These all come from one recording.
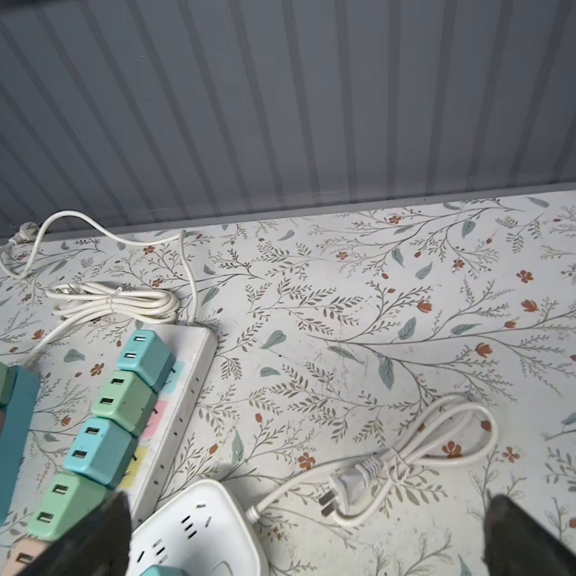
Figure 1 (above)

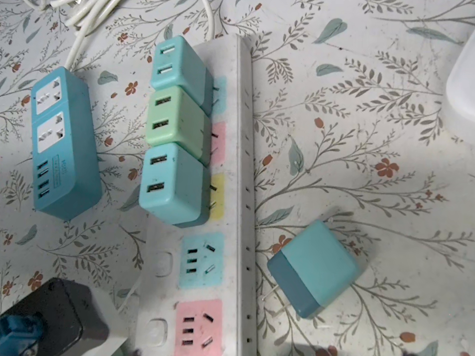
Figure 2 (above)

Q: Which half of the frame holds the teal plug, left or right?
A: right
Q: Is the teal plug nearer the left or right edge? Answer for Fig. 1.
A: left
